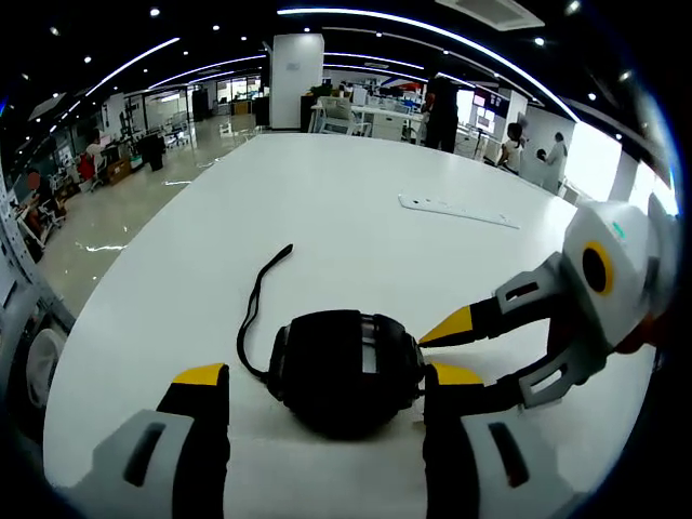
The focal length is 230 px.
Input: Tell me whether the spot at [188, 269] is closer to the camera than the black tape measure seen at [344, 367]. True or false?
Output: false
Input: Tell me whether the spot at [431, 370] is closer to the camera than the spot at [496, 169]. True or false?
Output: true
Input: Tell me whether the spot at [411, 82] is closer to the camera than the spot at [230, 238]. True or false?
Output: false
Input: Tell me whether the spot at [146, 287] is closer to the camera than the spot at [374, 114]. True or false?
Output: true
Input: How far would I have to move to get from the black tape measure seen at [344, 367] to the spot at [146, 287] in a straight line? Tell me briefly.
Output: Looks like 25.8 centimeters.
